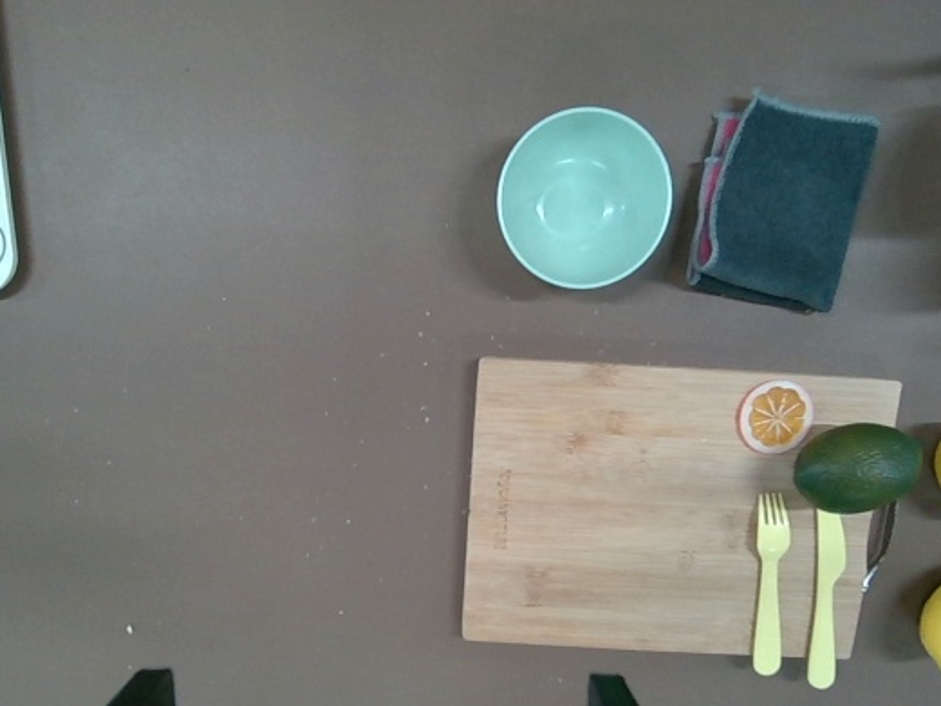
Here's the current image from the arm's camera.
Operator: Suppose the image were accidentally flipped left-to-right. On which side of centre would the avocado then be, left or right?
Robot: left
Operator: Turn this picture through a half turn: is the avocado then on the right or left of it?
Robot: left
